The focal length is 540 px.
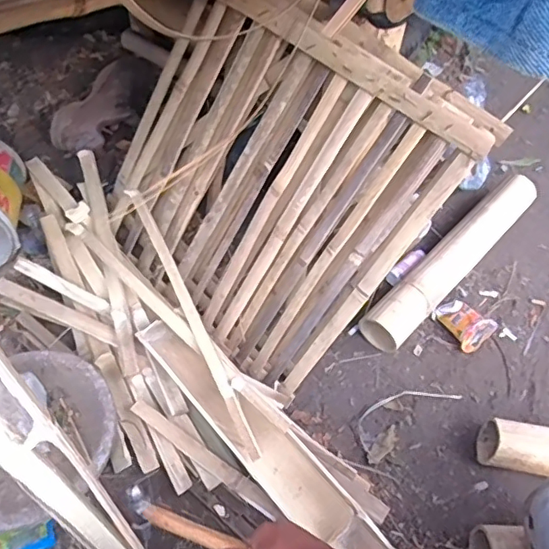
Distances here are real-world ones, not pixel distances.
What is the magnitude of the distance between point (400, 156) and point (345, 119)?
3.79 inches

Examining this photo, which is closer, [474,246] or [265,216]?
[265,216]

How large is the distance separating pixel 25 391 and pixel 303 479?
18.71 inches

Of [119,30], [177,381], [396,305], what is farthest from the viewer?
[119,30]

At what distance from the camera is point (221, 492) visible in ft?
2.520

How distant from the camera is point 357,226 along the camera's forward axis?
2.503ft

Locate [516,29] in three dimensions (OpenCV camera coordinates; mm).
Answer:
(81, -82, 182)

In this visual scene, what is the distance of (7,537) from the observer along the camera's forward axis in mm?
723

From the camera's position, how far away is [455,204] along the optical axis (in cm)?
113.8

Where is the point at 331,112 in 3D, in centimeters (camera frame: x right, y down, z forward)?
(7.9, -22.5, 75.5)

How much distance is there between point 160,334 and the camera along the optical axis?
0.849 m

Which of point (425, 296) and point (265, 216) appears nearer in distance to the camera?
point (265, 216)

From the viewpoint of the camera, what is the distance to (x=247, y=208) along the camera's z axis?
84.2 centimetres

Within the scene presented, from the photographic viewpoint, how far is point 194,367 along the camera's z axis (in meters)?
0.834

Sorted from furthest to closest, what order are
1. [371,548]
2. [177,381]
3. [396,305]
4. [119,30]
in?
[119,30] > [396,305] > [177,381] > [371,548]

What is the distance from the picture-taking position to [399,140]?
709 millimetres

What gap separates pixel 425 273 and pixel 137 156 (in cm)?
55.5

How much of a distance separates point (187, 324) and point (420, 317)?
0.393 meters

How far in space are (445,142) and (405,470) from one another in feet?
1.585

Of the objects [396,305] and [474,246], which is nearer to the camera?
[396,305]

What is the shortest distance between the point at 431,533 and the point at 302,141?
59.1 cm

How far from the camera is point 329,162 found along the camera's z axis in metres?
0.767

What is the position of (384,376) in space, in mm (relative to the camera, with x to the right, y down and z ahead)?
(184, 172, 912)
